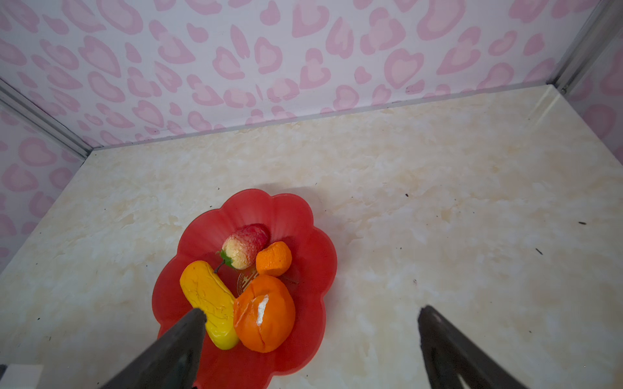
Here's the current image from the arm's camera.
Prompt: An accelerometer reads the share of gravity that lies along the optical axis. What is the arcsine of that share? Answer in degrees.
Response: 55 deg

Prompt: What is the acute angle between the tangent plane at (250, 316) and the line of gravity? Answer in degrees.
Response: 74 deg

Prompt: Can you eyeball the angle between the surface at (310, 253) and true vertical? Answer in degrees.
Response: 45 deg

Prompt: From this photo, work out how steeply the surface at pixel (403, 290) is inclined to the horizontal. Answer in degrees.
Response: 0 deg

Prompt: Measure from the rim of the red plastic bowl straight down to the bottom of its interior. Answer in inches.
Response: 1.5 inches

